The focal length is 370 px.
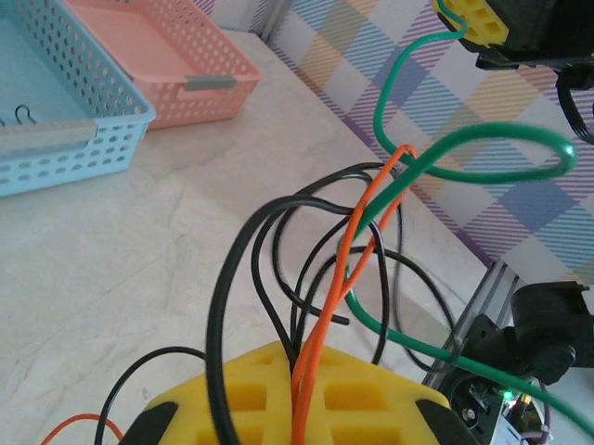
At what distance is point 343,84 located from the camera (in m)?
0.817

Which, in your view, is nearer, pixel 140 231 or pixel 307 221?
pixel 140 231

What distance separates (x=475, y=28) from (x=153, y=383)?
1.079 feet

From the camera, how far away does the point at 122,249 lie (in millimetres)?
333

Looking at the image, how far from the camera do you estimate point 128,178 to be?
0.388 meters

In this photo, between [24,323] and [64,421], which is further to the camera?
[24,323]

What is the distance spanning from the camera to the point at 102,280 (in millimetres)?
306

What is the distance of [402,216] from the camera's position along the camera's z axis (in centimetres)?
62.6

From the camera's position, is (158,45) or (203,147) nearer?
(203,147)

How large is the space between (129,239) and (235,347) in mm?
141

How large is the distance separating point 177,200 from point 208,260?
0.265 feet

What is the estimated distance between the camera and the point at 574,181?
60.8 centimetres

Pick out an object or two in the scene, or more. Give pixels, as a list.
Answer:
- green cable (492, 137)

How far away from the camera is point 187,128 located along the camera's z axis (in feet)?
1.609

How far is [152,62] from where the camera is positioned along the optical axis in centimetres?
54.5

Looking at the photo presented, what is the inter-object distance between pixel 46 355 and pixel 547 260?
76.3 centimetres

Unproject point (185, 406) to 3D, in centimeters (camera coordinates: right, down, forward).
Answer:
(-1.8, 3.2, 6.3)

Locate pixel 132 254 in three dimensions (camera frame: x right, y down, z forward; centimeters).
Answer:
(-14.7, 2.8, 33.5)
